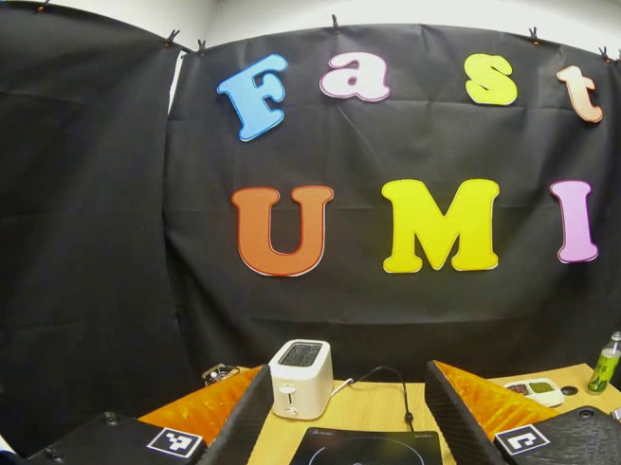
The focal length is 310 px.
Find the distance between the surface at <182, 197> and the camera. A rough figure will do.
94 cm
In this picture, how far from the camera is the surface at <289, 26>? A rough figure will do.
94 cm
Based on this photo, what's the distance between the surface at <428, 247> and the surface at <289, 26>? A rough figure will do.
109 cm
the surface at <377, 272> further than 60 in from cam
No
